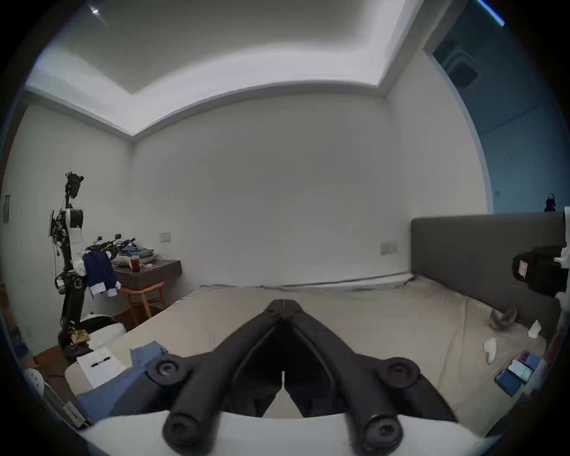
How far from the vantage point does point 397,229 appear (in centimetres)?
132.4

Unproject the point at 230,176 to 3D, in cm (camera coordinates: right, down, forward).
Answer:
(-50.2, -47.4, 144.0)

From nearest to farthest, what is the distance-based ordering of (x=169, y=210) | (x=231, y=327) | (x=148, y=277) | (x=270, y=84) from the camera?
(x=231, y=327), (x=148, y=277), (x=270, y=84), (x=169, y=210)

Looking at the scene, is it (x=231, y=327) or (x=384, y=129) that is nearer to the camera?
(x=231, y=327)

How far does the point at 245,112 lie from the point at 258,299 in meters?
1.72

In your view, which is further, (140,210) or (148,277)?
(140,210)

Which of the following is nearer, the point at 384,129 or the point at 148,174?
the point at 384,129

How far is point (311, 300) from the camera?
1.07 meters

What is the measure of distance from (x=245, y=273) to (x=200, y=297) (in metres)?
0.46

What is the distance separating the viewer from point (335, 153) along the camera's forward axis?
135.4 centimetres

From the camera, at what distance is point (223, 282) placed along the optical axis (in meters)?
1.48

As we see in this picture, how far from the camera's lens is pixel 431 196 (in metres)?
1.05

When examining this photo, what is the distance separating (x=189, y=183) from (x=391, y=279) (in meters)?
2.08

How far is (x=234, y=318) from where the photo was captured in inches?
34.17

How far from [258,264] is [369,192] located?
3.820 ft

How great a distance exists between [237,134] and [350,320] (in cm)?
173.7

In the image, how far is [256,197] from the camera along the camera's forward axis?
1425 millimetres

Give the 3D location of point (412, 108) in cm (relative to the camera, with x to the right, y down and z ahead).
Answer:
(112.5, -106.5, 95.6)

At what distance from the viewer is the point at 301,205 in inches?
54.85

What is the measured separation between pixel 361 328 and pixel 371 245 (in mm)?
855

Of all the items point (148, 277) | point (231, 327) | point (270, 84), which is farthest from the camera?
point (270, 84)

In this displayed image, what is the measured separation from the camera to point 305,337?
0.07 m

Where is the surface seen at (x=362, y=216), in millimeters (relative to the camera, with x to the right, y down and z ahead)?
(660, -104, 1352)
